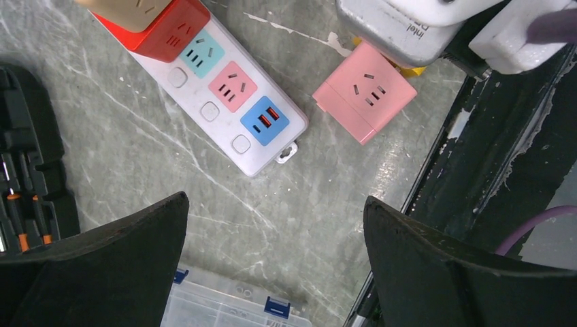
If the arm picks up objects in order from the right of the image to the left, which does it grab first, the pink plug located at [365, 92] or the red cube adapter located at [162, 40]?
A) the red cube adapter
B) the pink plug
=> B)
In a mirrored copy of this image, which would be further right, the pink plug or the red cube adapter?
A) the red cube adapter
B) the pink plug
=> A)
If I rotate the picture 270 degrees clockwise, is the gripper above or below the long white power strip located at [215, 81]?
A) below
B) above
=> B)
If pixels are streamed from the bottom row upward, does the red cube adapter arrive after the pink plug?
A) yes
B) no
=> A)
